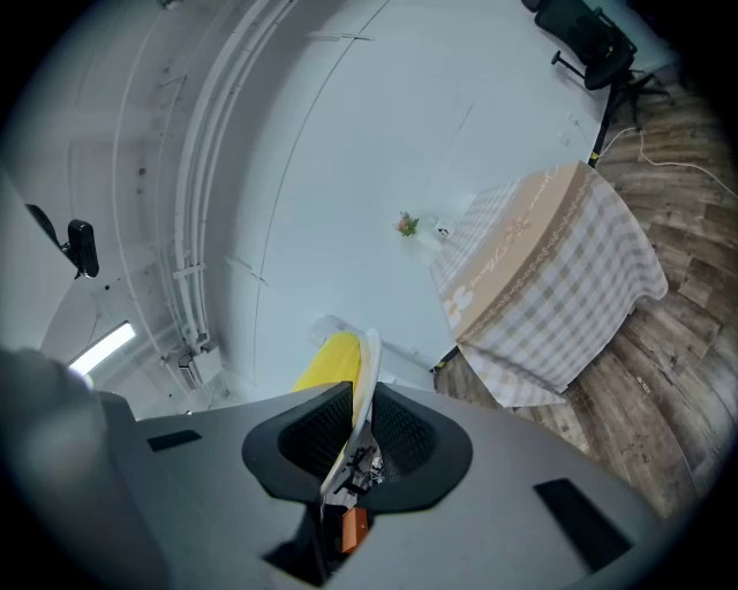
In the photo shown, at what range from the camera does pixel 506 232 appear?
0.422m

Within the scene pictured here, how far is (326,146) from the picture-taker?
38.85 inches

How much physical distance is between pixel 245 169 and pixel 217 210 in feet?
1.986

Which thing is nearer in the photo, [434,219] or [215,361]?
[434,219]

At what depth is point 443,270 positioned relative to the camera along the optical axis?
0.837 m

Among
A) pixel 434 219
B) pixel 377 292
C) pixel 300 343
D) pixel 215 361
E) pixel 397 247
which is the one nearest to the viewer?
pixel 434 219

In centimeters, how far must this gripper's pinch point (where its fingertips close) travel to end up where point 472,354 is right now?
45.1

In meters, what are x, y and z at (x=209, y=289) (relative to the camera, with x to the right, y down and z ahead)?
(-2.217, -0.078, 1.966)

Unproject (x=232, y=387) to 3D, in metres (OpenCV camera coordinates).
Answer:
(-3.306, 2.303, 3.369)

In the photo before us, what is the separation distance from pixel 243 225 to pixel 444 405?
1.956m

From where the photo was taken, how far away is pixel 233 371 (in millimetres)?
2872

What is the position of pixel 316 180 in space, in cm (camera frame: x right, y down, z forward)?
(-35.9, -84.7, 111.1)

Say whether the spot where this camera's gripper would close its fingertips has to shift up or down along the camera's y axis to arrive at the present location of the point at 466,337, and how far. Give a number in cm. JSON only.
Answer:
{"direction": "down", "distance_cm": 5.9}

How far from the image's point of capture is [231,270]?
1691 mm

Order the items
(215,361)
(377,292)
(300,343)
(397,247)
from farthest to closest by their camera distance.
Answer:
(215,361) > (300,343) > (377,292) > (397,247)

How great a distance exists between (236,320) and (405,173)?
2.549m

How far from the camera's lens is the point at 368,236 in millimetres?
1210

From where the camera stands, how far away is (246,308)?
1870mm

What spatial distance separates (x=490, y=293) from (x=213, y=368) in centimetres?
404.8

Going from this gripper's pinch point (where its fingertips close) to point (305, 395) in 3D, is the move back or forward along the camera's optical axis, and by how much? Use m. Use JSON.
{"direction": "back", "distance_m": 0.026}

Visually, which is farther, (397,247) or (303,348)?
(303,348)

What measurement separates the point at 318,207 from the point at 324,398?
1.367 metres

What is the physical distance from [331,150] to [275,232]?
816 millimetres

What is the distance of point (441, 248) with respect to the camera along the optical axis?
1.059 metres

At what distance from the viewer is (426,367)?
1.583 meters

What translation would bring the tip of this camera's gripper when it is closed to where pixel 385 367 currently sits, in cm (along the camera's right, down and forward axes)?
(18.5, 57.7, 133.7)

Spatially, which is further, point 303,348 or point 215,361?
point 215,361
